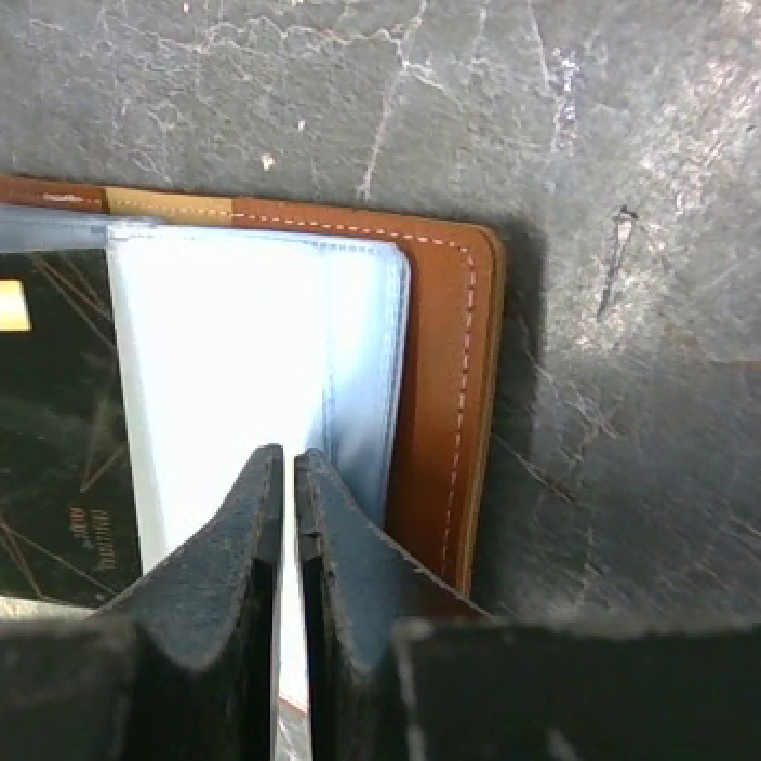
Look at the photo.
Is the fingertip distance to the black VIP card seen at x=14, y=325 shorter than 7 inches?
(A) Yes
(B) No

(A) Yes

